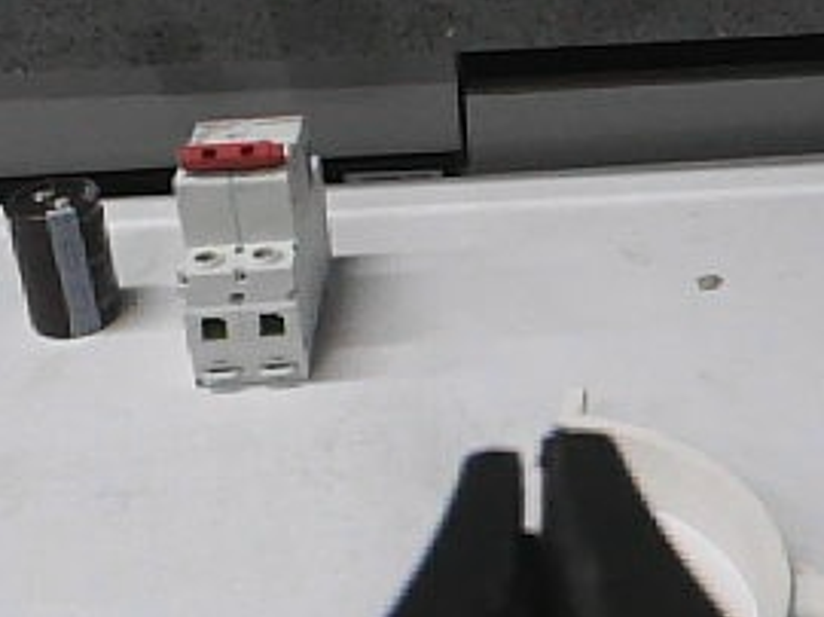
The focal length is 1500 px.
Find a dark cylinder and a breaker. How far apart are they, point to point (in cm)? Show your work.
Dark cylinder: pixel (56, 215), depth ~ 47.3 cm
Breaker: pixel (251, 273), depth ~ 44.6 cm
Offset in the image plane ~ 6.8 cm
Depth offset = 47.3 - 44.6 = 2.7 cm
Total distance = sqrt(offset in the image plane**2 + depth offset**2) = sqrt(6.8**2 + 2.7**2) = 7.3 cm
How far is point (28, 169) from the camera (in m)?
0.58
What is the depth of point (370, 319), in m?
0.49
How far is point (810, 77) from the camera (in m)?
0.57
